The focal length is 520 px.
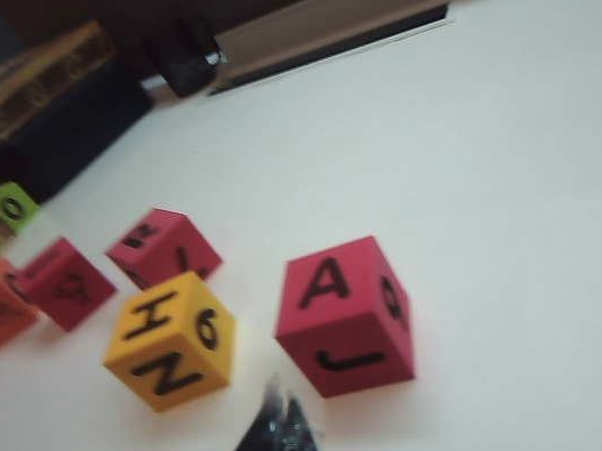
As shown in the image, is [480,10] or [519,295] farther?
[480,10]

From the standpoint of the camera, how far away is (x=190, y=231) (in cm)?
38.7

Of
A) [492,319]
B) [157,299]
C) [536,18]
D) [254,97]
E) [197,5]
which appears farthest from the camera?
[197,5]

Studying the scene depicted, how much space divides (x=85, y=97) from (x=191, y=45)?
0.572ft

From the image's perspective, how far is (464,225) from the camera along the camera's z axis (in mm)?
313

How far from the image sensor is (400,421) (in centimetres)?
23.7

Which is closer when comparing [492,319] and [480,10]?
[492,319]

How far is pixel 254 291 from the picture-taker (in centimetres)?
36.5

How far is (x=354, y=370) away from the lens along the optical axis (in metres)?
0.249

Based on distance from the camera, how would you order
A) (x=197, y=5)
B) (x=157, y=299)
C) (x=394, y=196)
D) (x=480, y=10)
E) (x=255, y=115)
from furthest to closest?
(x=197, y=5) > (x=255, y=115) > (x=480, y=10) > (x=394, y=196) > (x=157, y=299)

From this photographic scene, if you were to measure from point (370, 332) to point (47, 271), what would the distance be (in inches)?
11.75

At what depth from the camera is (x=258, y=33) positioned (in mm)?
768

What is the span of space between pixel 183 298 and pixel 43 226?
456 mm

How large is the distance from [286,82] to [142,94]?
0.994 feet

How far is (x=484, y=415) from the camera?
0.220 meters

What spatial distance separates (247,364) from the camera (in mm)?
313

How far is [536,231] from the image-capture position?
28.2 centimetres

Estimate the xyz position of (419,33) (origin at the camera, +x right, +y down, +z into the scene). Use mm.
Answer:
(138, -223, 591)

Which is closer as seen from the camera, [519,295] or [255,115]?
[519,295]

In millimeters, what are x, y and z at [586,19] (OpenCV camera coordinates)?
(248, -179, 435)

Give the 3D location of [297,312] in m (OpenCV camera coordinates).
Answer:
(-0.002, 0.041, 0.245)

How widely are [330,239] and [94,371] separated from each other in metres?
0.194

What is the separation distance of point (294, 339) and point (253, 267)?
0.153 meters
